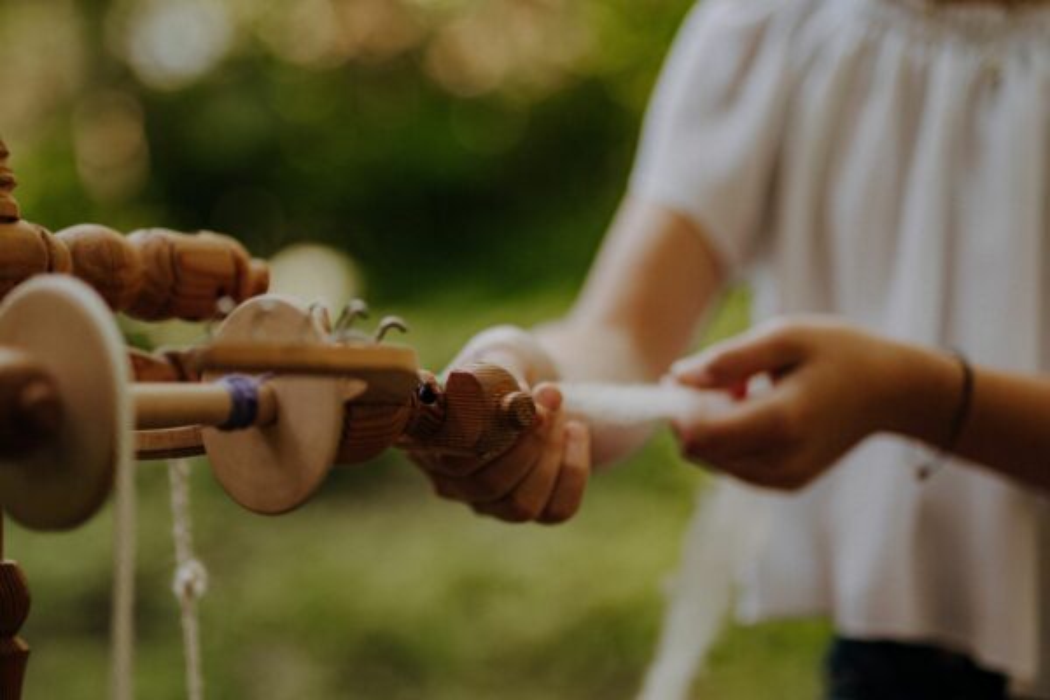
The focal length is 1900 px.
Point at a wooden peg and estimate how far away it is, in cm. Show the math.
Pixel: (193, 273)
Opposite edges: (144, 277), (266, 272)
Size in pixels = √((266 − 144)² + (277 − 272)²) = 122 px
Physical size ≈ 6.7 cm
Depth = focal length × physical size / size in pixels = 1900 × 6.7 / 122 = 104.3 cm
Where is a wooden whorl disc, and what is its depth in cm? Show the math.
Pixel: (298, 417)
Opposite edges: (275, 513), (286, 298)
Size in pixels = √((286 − 275)² + (513 − 298)²) = 215 px
Physical size ≈ 10.2 cm
Depth = focal length × physical size / size in pixels = 1900 × 10.2 / 215 = 90.1 cm
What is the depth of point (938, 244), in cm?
151.9
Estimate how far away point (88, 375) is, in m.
0.810
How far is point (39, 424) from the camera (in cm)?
81.8
